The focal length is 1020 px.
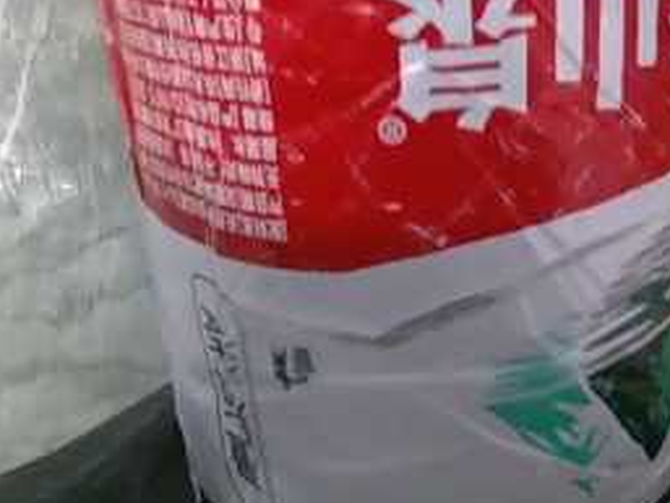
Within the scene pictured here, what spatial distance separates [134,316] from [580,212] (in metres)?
0.09

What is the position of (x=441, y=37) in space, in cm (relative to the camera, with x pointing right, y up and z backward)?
(0.9, 1.7, -8.1)

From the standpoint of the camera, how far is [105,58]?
142mm

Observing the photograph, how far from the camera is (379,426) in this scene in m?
0.10

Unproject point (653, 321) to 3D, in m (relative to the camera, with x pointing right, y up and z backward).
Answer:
(0.031, -0.007, -0.097)

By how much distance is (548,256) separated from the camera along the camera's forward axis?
90 mm

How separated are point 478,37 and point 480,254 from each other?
0.02 meters

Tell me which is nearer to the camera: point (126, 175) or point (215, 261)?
point (215, 261)

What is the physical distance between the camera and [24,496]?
101mm

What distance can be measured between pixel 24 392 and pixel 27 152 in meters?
0.04

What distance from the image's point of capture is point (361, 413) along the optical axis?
99 millimetres

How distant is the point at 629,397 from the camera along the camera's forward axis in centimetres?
9.9

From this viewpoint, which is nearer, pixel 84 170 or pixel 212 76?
pixel 212 76

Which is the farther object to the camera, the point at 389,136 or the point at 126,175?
the point at 126,175

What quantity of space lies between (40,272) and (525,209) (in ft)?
0.29

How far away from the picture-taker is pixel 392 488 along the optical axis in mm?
102

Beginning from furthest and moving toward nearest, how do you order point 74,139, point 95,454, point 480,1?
point 74,139 > point 95,454 > point 480,1

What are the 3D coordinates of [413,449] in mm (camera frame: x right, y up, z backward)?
(8, -19, -99)

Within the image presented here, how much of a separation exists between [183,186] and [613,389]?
0.05m

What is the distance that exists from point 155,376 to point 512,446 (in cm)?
7.7

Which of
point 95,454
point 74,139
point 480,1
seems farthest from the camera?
point 74,139

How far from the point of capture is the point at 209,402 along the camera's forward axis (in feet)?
0.36

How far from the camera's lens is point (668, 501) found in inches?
4.38
